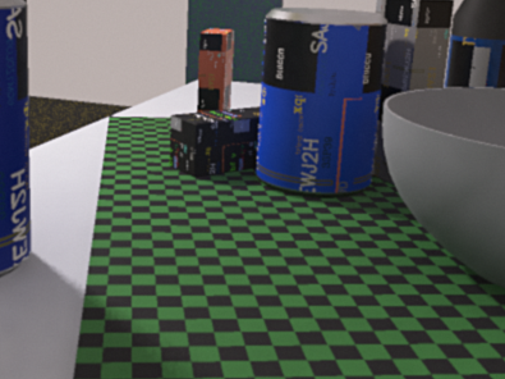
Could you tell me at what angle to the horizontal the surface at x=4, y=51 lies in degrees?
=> ~90°
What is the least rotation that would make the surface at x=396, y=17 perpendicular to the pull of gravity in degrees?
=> ~90°
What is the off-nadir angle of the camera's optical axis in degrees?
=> ~73°
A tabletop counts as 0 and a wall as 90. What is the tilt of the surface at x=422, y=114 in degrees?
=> ~83°
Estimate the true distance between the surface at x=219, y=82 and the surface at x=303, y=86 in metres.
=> ~0.192 meters
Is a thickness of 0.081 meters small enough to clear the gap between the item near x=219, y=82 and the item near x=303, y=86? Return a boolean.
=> true
